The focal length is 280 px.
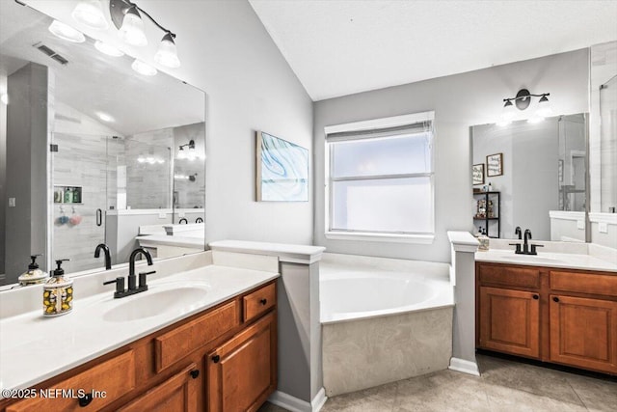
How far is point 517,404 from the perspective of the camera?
5.69ft

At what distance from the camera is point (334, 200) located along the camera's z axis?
3.48 meters

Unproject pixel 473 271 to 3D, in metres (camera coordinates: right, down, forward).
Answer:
(1.25, 0.50, 2.08)

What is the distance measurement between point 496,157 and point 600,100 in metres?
0.85

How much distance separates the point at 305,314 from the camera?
1.65 metres

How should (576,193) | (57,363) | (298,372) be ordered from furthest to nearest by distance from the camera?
1. (576,193)
2. (298,372)
3. (57,363)

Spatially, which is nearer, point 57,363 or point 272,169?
point 57,363

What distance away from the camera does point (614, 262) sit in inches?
80.8

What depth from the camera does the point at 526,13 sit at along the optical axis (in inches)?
84.9

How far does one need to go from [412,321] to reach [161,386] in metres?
1.65

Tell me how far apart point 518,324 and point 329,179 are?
2289mm

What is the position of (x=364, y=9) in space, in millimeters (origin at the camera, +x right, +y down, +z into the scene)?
(462, -1610, 2256)

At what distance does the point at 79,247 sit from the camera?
1288mm

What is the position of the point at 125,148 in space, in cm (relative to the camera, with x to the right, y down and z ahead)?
(-97, -31, 147)

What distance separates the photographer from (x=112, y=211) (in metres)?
1.42

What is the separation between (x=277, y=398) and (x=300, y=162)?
7.15 ft

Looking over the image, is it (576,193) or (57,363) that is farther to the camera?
(576,193)

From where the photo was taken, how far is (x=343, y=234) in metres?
3.32

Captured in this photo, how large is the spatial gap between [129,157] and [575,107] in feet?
11.6

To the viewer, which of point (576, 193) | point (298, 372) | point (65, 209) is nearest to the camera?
point (65, 209)

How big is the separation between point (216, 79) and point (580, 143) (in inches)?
124

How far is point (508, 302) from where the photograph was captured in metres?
2.18

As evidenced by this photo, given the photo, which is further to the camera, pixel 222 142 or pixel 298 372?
pixel 222 142
